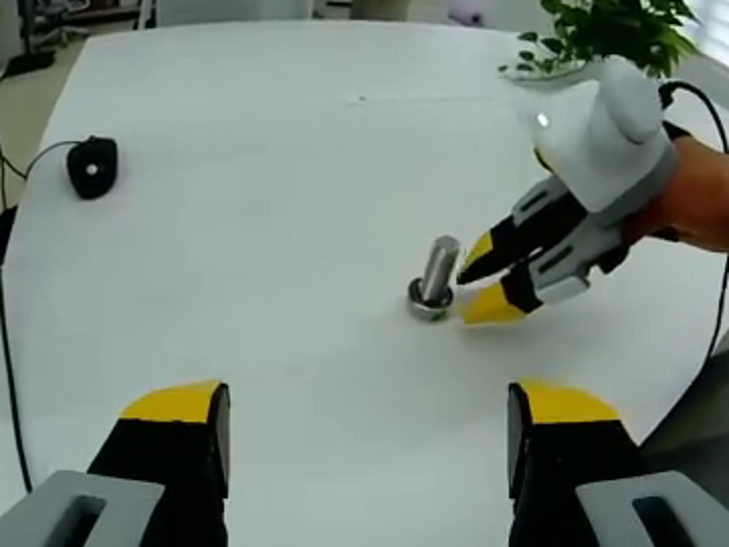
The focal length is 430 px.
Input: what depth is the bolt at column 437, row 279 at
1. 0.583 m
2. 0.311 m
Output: 2
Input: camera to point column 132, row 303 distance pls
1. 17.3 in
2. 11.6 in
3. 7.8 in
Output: 2
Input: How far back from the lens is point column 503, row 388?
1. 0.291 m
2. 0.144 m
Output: 1
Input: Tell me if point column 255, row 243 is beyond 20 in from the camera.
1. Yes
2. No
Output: 2
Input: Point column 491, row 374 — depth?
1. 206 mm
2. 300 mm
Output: 2
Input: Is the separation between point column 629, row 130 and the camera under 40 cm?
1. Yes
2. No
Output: 1
